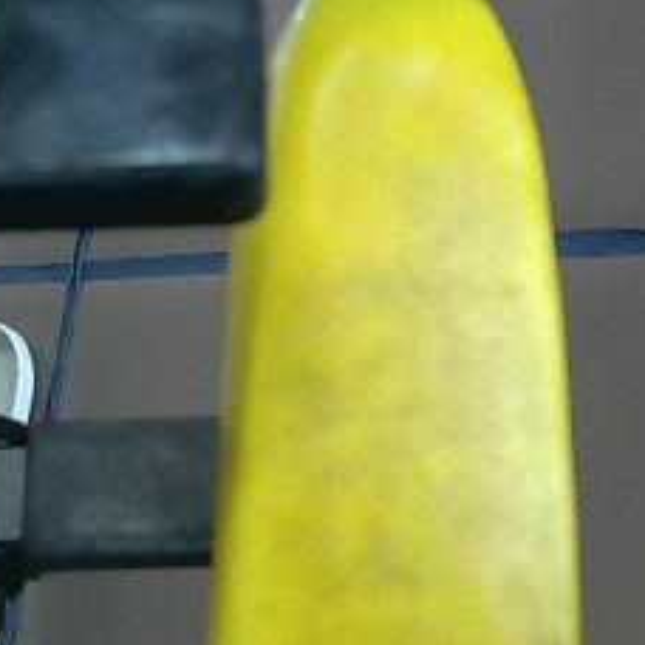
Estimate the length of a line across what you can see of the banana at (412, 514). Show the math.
Physical size ≈ 3.4 cm
Opposite edges: (222, 507), (575, 521)
Apparent size = √((575 − 222)² + (521 − 507)²) = 353 px
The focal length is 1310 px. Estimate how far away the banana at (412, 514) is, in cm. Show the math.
Depth = focal length × physical size ÷ apparent size = 1310 × 3.4 ÷ 353 = 12.6 cm
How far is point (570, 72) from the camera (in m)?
0.463
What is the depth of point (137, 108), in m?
0.127
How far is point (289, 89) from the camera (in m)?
0.137
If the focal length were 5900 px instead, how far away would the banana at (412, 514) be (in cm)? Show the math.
Depth = focal length × physical size ÷ apparent size = 5900 × 3.4 ÷ 353 = 56.8 cm
